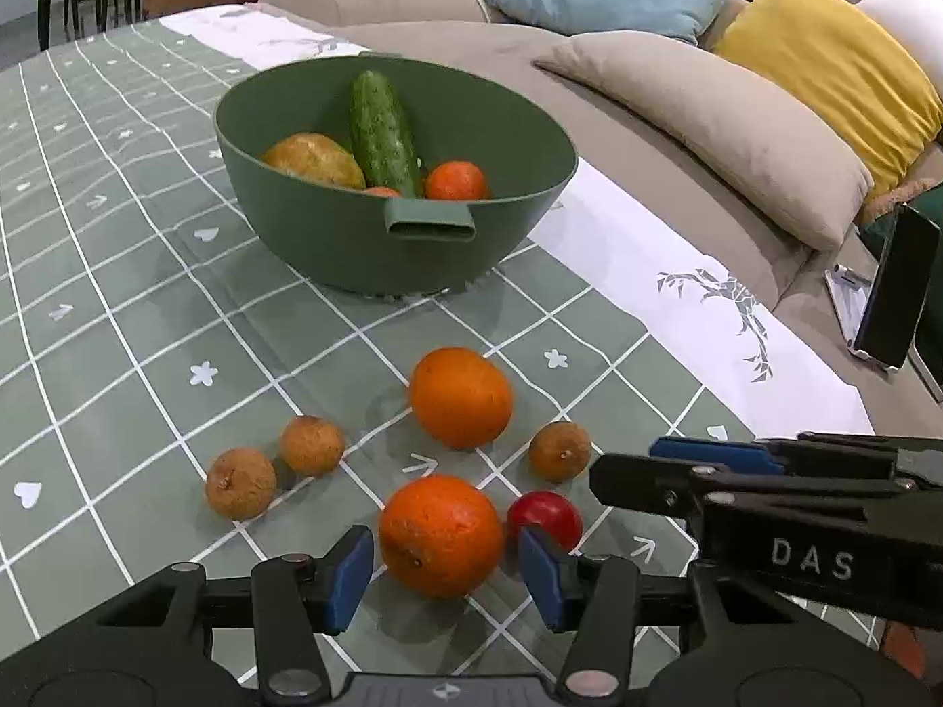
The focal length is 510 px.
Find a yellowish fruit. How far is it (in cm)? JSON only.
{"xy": [312, 444], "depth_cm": 18.3}
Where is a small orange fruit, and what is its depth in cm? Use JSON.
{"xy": [440, 530], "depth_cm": 14.8}
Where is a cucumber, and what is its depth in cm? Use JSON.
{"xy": [383, 151], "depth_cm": 26.0}
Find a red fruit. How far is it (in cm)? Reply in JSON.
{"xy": [542, 508], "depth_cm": 18.7}
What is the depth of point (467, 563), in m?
0.15
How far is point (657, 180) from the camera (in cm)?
43.0
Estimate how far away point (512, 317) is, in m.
0.27
